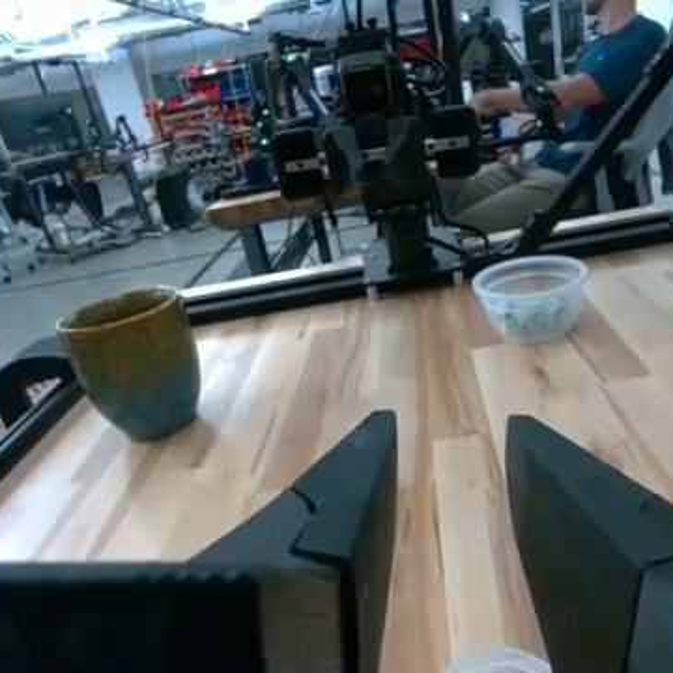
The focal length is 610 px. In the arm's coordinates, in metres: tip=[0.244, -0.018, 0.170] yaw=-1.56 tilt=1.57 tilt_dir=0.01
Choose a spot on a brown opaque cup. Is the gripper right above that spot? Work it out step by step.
Brown opaque cup: at (128, 335)
Spot straight below the gripper: below the picture
Error right in the picture: about -0.246 m
Error up in the picture: about 0.351 m
Picture right, in the arm's axes = (cos(yaw), sin(yaw)) = (cos(-1.56), sin(-1.56)) = (0.011, -1.000)
Picture up, in the arm's axes = (-sin(yaw), cos(yaw)) = (1.000, 0.011)
Move = error right * picture right + error up * picture up = -0.246 * (0.011, -1.000) + 0.351 * (1.000, 0.011) = (0.348, 0.250) m
New position = tip + move = (0.244, -0.018) + (0.348, 0.250) = (0.592, 0.232) m
Distance to move = sqrt(0.348^2 + 0.250^2) = 0.428 m
Lined up (within 0.02 m)? 0.428 >= 0.02, so no
